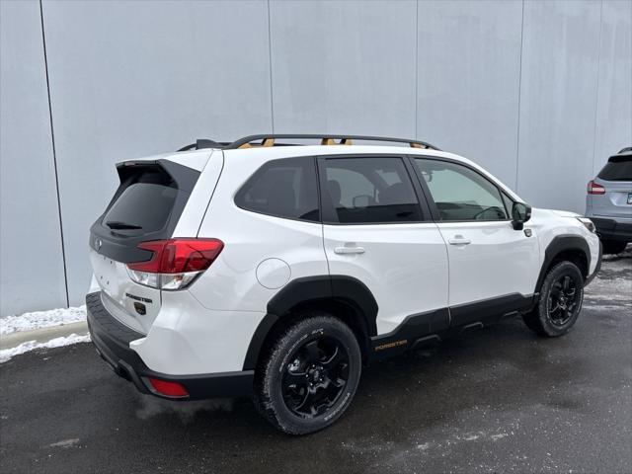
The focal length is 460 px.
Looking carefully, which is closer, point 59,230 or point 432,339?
point 432,339

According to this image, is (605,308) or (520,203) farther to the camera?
(605,308)

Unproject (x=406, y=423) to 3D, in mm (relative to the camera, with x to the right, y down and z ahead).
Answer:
(590, 1215, 2979)

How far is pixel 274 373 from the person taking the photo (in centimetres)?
256

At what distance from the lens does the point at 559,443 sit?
272 cm

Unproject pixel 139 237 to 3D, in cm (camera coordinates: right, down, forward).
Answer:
(-94, 0, 245)

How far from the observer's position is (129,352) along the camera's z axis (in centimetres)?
241

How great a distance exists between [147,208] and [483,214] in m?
2.52

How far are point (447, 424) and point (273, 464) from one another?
1.17 meters

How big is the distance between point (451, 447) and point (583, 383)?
1.49 metres

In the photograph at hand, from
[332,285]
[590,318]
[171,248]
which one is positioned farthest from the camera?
[590,318]

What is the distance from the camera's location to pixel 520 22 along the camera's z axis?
8.66 metres

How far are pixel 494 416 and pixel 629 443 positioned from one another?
752 mm

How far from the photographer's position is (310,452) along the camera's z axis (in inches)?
105

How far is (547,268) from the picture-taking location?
4.07m

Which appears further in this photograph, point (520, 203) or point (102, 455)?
point (520, 203)

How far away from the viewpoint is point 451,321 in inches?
132

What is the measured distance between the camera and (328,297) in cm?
272

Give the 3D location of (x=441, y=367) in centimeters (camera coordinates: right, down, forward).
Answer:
(105, 109, 381)

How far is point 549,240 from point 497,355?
1.12m

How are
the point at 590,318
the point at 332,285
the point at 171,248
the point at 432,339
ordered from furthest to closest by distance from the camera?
the point at 590,318 → the point at 432,339 → the point at 332,285 → the point at 171,248

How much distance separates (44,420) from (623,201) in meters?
8.04

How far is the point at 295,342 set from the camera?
103 inches
